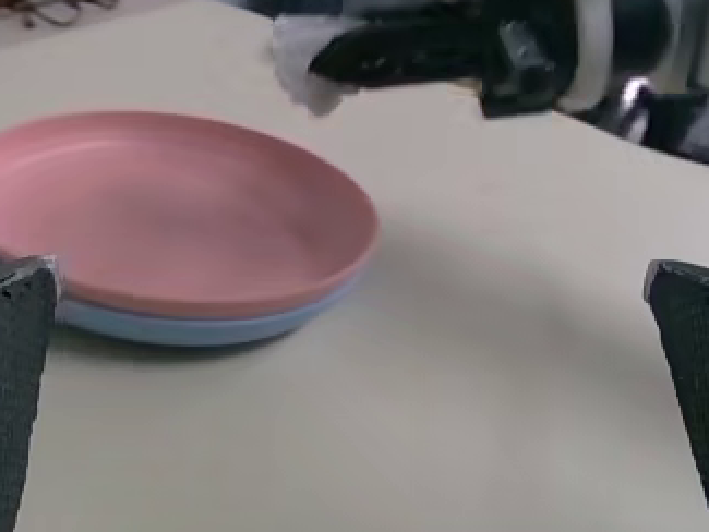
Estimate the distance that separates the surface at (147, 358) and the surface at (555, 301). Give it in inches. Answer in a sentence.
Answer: The estimated distance from the surface at (555, 301) to the surface at (147, 358) is 8.3 in.
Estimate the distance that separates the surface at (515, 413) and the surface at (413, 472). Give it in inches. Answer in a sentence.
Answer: The estimated distance from the surface at (413, 472) to the surface at (515, 413) is 2.5 in.
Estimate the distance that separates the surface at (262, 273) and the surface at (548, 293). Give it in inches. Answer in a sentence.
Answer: The estimated distance from the surface at (548, 293) to the surface at (262, 273) is 5.9 in.
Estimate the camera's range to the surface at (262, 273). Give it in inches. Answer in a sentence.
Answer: The scene depth at the surface at (262, 273) is 15.2 in.
